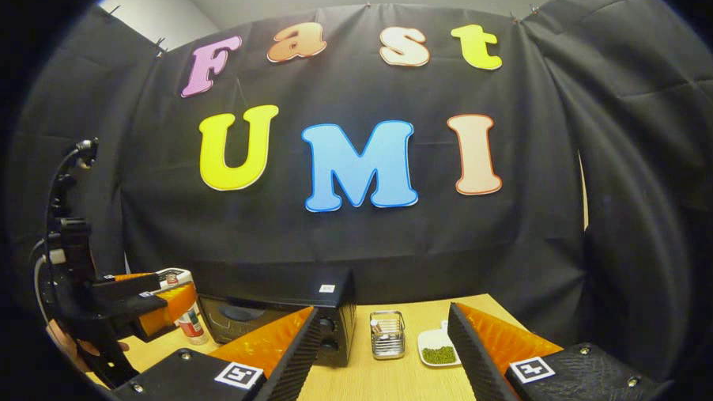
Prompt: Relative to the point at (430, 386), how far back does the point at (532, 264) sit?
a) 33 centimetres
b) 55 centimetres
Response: a) 33 centimetres

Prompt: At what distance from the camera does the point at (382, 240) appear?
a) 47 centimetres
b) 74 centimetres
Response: b) 74 centimetres

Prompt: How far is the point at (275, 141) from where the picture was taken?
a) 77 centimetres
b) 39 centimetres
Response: a) 77 centimetres

